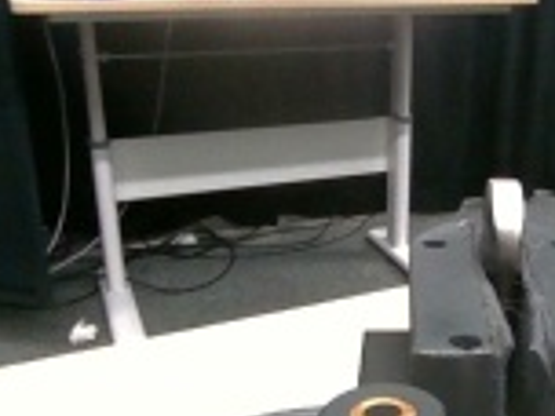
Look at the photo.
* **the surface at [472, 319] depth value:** 0.08m
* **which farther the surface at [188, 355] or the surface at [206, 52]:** the surface at [206, 52]
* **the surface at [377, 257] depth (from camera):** 2.13m
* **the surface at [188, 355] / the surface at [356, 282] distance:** 1.49m
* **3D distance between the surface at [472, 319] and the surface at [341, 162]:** 1.97m
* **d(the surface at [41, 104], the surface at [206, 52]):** 0.39m
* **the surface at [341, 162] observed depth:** 2.05m
